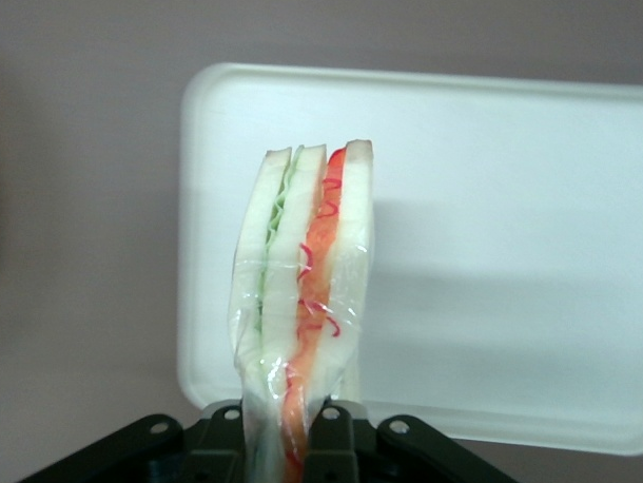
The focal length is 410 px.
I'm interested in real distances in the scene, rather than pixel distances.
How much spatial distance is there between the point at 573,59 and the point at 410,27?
0.115m

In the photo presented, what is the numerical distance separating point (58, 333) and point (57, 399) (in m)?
0.058

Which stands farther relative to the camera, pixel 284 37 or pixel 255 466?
pixel 284 37

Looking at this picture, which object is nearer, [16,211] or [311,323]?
[311,323]

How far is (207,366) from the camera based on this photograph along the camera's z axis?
12.88 inches

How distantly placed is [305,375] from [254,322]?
2.3 centimetres

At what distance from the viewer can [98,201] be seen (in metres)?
0.321

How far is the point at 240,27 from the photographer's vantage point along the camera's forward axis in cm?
29.7

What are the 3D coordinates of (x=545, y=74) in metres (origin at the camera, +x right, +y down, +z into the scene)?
(0.156, -0.116, 0.285)

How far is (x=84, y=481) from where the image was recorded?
0.089 m

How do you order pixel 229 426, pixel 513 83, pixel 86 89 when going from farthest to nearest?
pixel 86 89
pixel 513 83
pixel 229 426

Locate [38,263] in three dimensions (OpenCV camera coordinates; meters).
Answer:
(-0.229, 0.018, 0.330)

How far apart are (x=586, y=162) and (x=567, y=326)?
0.120 m

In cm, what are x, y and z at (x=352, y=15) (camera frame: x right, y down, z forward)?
(2.2, -15.9, 29.0)

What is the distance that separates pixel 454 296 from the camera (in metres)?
0.306

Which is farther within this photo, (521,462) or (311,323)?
(521,462)

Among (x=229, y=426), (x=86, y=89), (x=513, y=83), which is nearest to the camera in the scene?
(x=229, y=426)

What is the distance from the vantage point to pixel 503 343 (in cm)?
30.7

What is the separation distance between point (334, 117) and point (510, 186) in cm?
13.7

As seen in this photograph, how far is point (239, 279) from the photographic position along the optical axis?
0.134 meters

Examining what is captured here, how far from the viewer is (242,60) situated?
0.300 metres

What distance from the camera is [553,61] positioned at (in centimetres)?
28.4

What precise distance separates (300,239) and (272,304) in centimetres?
2.4
